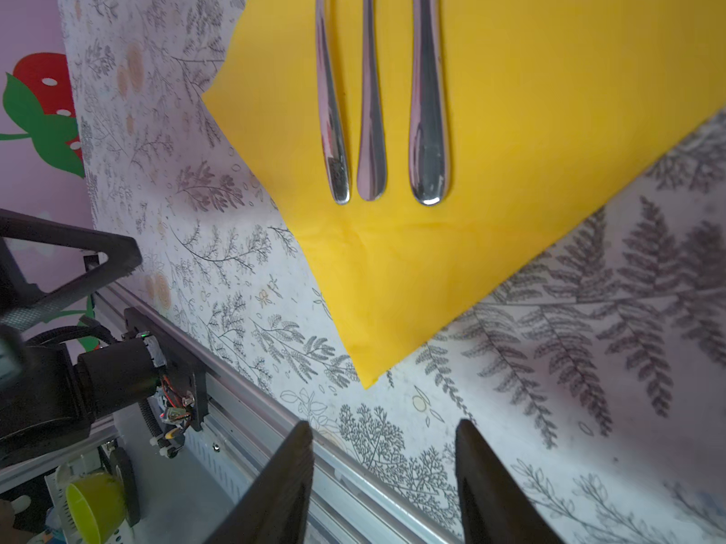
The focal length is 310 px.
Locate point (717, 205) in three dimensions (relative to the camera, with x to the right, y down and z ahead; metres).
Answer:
(0.092, -0.016, 0.072)

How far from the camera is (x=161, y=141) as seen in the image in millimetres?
285

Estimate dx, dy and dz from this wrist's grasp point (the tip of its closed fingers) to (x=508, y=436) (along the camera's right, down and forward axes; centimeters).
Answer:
(5.2, 1.3, 2.4)

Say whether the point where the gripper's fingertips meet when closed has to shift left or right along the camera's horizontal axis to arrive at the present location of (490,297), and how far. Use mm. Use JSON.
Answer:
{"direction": "right", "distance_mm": 44}

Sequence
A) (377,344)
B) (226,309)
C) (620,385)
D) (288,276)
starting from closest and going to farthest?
(620,385), (377,344), (288,276), (226,309)

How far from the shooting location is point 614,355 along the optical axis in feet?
0.30

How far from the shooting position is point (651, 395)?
3.44 inches

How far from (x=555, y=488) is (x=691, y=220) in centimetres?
9.7

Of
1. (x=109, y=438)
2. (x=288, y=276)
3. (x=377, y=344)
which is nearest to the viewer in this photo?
(x=377, y=344)

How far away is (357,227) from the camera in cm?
14.9

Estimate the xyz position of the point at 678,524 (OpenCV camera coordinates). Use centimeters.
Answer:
(9.8, 7.3, 8.8)

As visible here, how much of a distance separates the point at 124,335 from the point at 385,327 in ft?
1.32

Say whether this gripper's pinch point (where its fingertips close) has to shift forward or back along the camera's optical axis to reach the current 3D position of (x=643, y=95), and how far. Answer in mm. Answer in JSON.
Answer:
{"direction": "back", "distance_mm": 19}

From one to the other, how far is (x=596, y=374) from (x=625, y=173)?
60 millimetres

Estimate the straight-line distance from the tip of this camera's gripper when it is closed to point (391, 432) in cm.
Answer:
7.3

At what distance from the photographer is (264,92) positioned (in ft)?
0.58

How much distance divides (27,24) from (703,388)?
75.1 centimetres

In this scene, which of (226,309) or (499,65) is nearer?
(499,65)

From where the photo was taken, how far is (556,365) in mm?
104

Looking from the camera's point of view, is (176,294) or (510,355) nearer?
(510,355)

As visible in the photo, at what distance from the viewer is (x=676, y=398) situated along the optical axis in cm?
8.4

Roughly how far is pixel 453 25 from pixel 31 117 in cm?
63.3

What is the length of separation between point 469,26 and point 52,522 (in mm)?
957

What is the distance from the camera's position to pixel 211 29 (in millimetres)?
207

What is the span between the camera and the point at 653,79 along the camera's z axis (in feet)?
0.24

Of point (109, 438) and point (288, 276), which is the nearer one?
point (288, 276)

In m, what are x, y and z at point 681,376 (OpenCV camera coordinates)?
(0.093, 0.029, 0.082)
